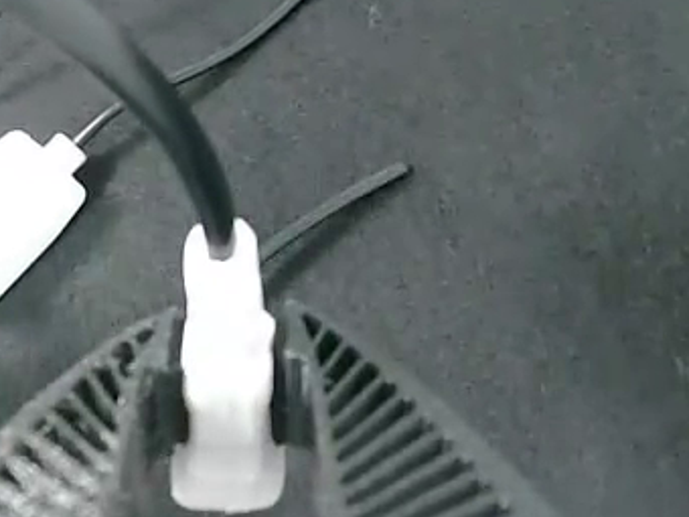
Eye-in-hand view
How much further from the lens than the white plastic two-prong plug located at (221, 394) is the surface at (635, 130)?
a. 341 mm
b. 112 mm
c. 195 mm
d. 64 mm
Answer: b.
